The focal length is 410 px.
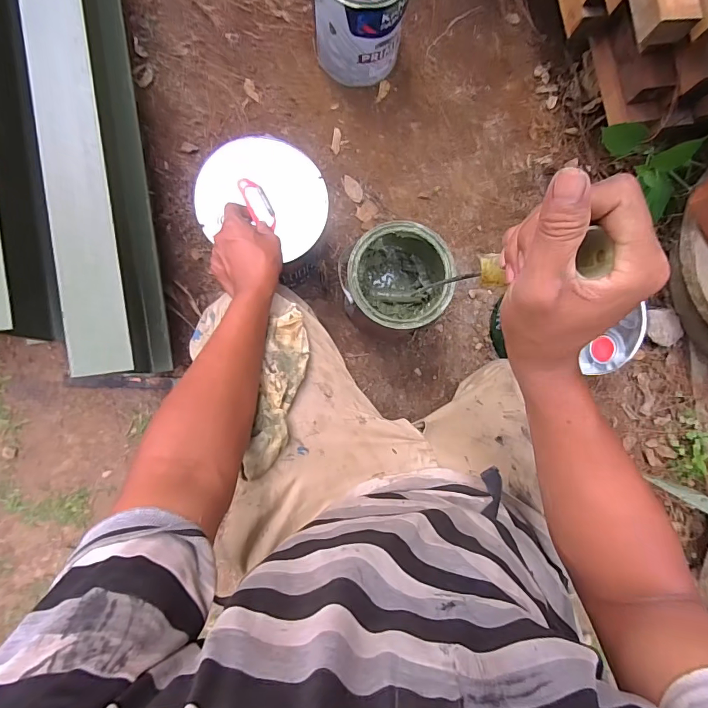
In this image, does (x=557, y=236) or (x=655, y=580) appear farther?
(x=655, y=580)

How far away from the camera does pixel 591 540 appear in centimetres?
31.0

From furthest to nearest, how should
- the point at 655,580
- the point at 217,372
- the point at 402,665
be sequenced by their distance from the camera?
the point at 217,372 → the point at 655,580 → the point at 402,665

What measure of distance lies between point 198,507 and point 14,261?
0.478 m

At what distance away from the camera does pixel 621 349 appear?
63.7 centimetres

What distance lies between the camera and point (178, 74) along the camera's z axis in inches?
31.46

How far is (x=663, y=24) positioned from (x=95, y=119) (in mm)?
784

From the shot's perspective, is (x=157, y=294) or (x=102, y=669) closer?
(x=102, y=669)

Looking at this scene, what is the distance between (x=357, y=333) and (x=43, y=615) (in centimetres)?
63.5

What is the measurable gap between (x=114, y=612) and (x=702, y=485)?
1.064 meters

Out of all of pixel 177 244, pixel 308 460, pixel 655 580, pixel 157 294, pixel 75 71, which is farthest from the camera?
pixel 177 244

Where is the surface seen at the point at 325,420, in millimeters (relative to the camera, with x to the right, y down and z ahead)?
(-33, 80, 499)

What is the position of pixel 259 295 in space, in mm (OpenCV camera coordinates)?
(-110, -69, 495)

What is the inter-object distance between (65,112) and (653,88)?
36.14 inches

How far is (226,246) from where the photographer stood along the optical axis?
52.1cm

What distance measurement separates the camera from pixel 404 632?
9.62 inches

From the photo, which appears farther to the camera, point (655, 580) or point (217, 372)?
point (217, 372)

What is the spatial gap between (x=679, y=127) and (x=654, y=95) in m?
0.091

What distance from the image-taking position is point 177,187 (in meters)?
0.787

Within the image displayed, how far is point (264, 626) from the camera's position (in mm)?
237

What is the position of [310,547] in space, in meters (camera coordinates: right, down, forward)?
(-0.033, 0.152, 0.327)

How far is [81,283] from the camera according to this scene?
0.551 m

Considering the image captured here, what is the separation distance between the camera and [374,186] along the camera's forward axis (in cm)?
82.3
